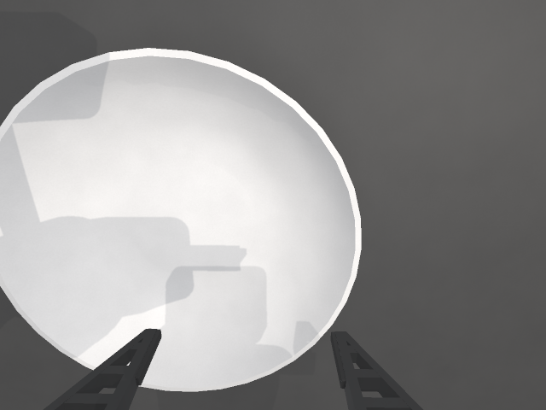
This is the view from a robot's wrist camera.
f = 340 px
| depth of the bowl located at column 174, row 217 (inches) | 8.2 |
| distance from the point at column 165, row 19 to the bowl located at column 174, row 217 (inches) | 4.3 |
| z offset the point at column 541, row 400 from the point at column 345, row 248 (inches) | 3.7 |
| the point at column 367, row 215 observed depth (inches) | 8.4 |
| the point at column 134, row 73 distance from viewpoint (inches) | 6.0 |
| distance the point at column 367, row 215 to the point at column 345, row 248 (inches) | 1.7 |
